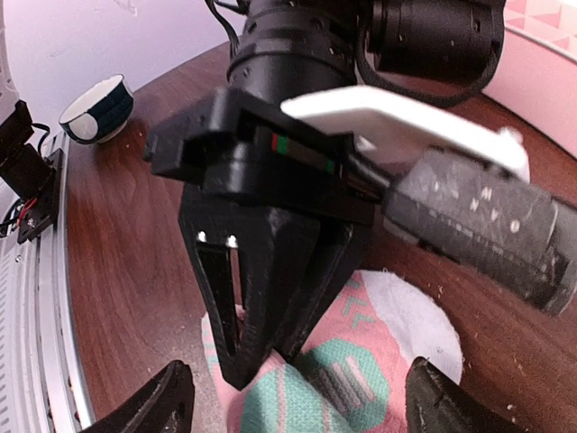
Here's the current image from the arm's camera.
Of the two, the spot at pixel x=390, y=48 and the spot at pixel x=136, y=155, the one nearest the camera is the spot at pixel x=390, y=48.
The distance from the camera to the spot at pixel x=229, y=164 is eight centimetres.
The Euclidean distance from the spot at pixel x=356, y=187 to the spot at pixel x=229, y=164 measures six centimetres.
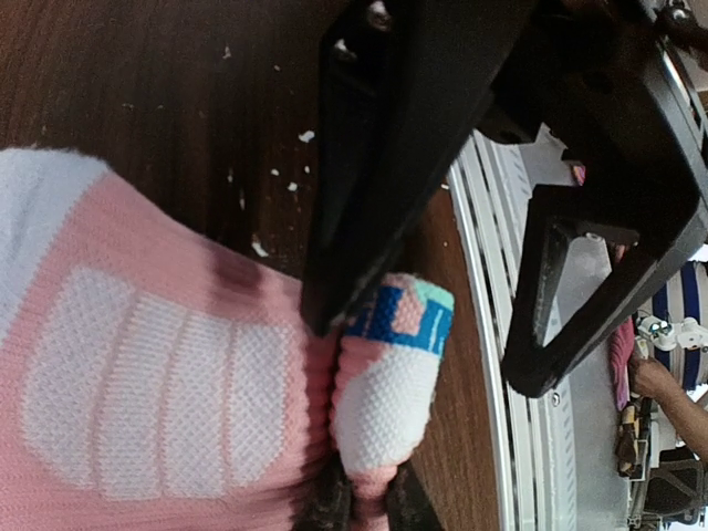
Of the two, the spot at pixel x=545, y=485 and the spot at pixel x=642, y=156, the one nearest the camera is the spot at pixel x=642, y=156.
The distance from the camera to the spot at pixel x=477, y=336 is seventeen centimetres.
The Euclidean distance from the spot at pixel x=282, y=214 to the spot at pixel x=160, y=179 measures four centimetres.
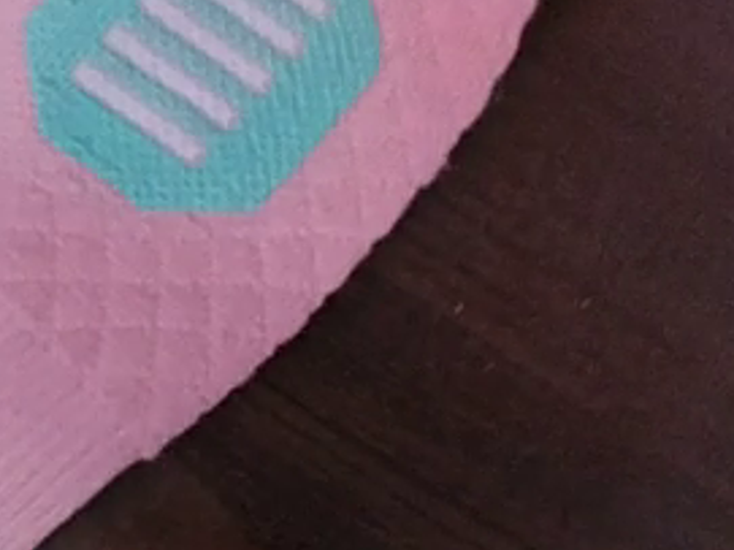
Of the two, the spot at pixel x=635, y=310 and the spot at pixel x=63, y=131, the one nearest the camera is the spot at pixel x=63, y=131.
The distance from the camera to the spot at pixel x=467, y=185 is fifteen centimetres.
The Euclidean distance from the spot at pixel x=467, y=185 to the spot at pixel x=469, y=467 measures five centimetres.
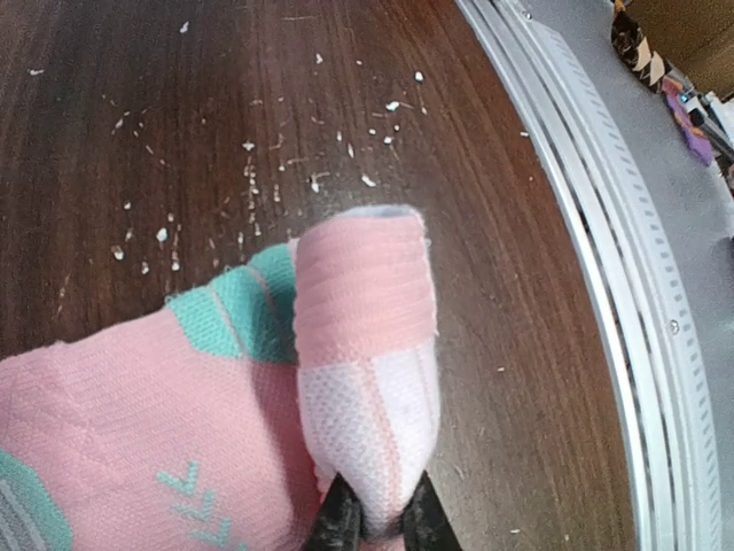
Of the two, the spot at pixel x=531, y=462 and the spot at pixel x=232, y=377, the one nearest the camera is the spot at pixel x=232, y=377.
The distance from the camera to the spot at pixel x=258, y=176 is twelve centimetres.
The Euclidean distance from the spot at pixel x=648, y=173 to the spot at pixel x=258, y=176 measures thirty-one centimetres.
